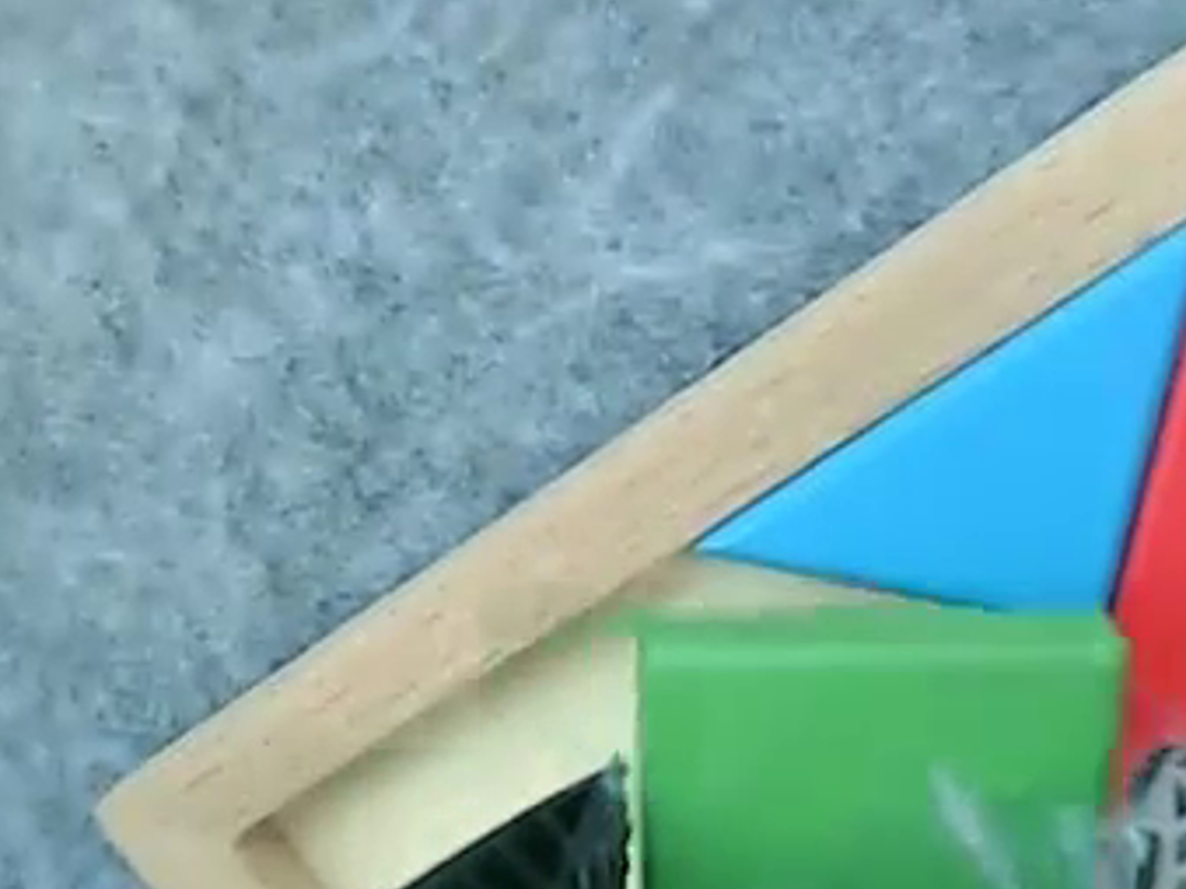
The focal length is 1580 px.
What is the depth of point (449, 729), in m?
0.143
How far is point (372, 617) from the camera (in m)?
0.137
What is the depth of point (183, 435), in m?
0.142
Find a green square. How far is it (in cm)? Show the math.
Pixel: (869, 782)
Endpoints: (638, 816), (1096, 823)
Size in the image = √((1096 − 638)² + (823 − 816)²) = 458 px
True size ≈ 3.6 cm
Depth = focal length × true size ÷ size in the image = 1580 × 3.6 ÷ 458 = 12.4 cm
